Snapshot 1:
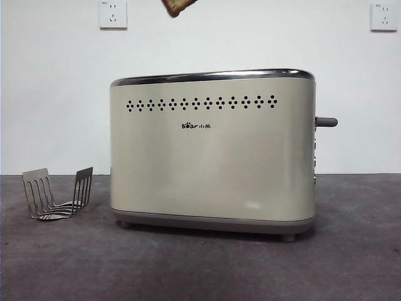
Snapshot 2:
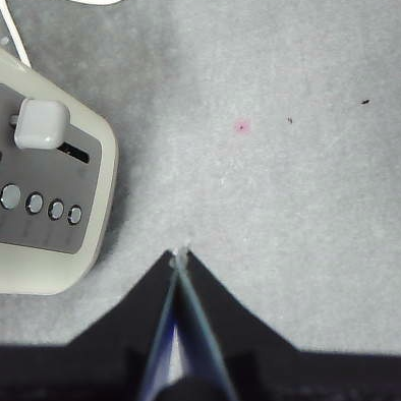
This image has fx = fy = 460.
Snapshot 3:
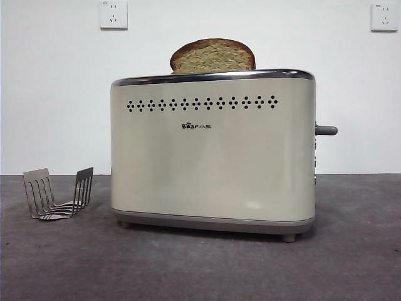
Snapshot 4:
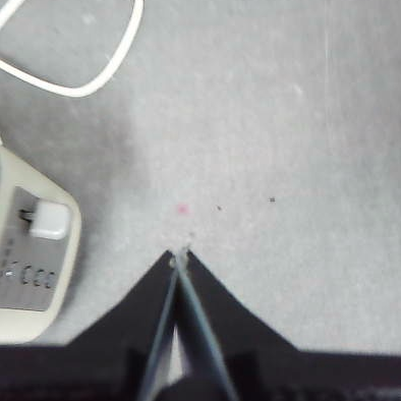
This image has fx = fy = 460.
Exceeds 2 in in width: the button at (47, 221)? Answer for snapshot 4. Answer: No
